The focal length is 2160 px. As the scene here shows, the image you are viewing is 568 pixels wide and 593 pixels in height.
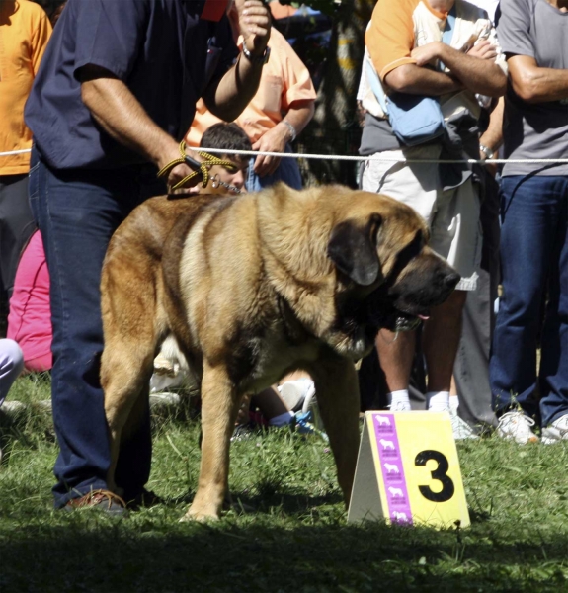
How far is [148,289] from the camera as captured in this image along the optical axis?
9.60 meters

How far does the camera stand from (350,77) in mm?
19109

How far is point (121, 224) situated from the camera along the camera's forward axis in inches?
375

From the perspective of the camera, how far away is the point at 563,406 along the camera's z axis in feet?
44.3

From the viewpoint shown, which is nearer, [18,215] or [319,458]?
[319,458]

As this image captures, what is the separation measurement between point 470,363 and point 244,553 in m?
6.58

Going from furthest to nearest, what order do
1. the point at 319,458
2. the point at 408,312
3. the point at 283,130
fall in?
1. the point at 283,130
2. the point at 319,458
3. the point at 408,312

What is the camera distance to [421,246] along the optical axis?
8.70 meters

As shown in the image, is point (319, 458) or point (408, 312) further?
point (319, 458)

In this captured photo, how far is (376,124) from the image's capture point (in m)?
13.0

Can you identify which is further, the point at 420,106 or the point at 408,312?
the point at 420,106

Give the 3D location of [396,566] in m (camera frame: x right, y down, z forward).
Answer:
(0.37, 0.89, 7.10)

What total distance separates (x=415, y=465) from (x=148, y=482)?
2.39 metres

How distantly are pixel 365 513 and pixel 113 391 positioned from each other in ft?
4.71

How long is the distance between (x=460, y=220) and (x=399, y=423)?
4.04m

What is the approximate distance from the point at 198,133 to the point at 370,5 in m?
4.96

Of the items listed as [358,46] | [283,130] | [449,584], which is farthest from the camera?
[358,46]

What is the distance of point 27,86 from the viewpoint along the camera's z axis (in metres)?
15.8

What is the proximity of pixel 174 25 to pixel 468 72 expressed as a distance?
10.9 feet

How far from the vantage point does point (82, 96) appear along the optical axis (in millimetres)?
8914

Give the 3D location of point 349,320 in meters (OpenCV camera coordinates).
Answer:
(0.26, 0.10, 8.67)

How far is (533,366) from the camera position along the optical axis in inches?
542

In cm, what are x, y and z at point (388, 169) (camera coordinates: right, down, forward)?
(62, -75, 1270)
